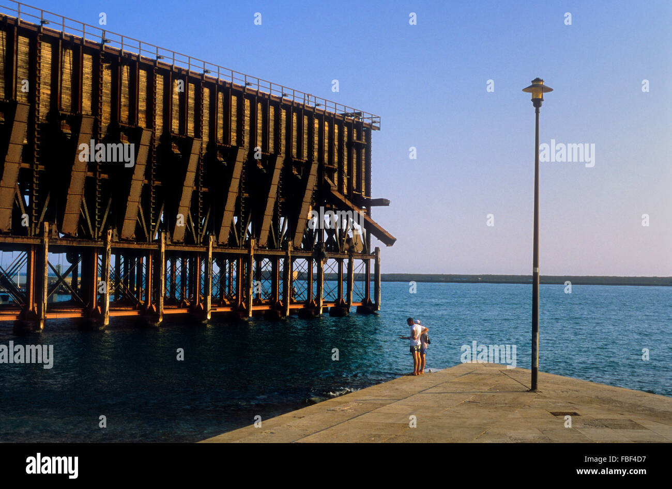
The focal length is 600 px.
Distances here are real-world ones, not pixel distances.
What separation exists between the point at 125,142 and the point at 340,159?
26.3 metres

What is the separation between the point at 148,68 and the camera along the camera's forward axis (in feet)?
141

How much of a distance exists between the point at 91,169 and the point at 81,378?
1999 cm

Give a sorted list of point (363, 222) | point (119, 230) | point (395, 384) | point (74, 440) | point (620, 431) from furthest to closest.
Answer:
point (363, 222), point (119, 230), point (395, 384), point (74, 440), point (620, 431)

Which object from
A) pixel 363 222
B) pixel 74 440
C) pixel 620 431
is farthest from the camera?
pixel 363 222

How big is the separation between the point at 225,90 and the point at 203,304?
17.5 m

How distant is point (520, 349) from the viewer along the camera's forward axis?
41938mm

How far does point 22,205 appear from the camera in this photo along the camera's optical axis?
1388 inches

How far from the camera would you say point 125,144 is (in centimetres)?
3988

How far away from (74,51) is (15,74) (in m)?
4.59

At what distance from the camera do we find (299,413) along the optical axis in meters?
14.5

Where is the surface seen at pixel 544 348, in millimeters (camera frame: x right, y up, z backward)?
(14481, -7250, -41875)

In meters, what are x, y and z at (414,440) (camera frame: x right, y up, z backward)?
(1.45, -3.62, -11.14)

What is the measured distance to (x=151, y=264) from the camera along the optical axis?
42531 millimetres

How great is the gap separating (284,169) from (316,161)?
129 inches

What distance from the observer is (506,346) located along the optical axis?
1725 inches

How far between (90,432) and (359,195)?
51145mm

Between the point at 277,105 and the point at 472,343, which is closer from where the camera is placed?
the point at 472,343

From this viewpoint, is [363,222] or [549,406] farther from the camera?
[363,222]

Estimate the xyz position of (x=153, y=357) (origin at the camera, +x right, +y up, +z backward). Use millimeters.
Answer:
(-8941, -5529, -29594)

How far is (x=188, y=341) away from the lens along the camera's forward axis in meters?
37.0

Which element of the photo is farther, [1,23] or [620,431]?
[1,23]

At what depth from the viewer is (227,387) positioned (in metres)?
22.3
